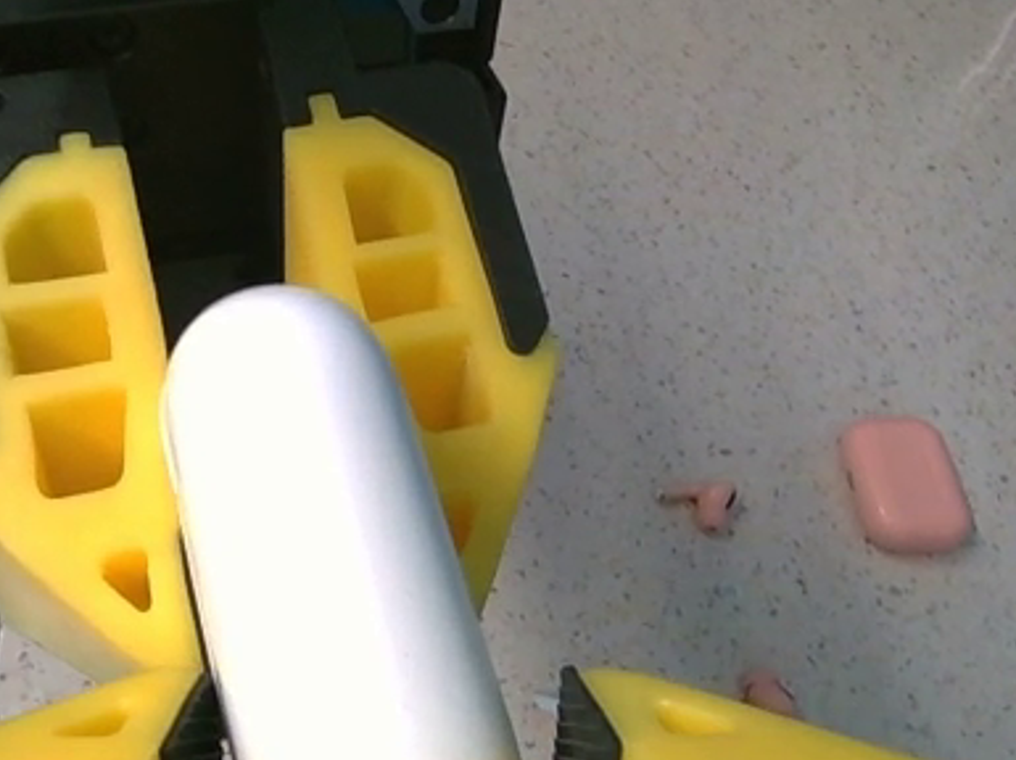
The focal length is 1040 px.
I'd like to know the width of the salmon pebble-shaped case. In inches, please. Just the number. 1.8
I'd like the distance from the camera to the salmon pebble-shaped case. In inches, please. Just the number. 16.6
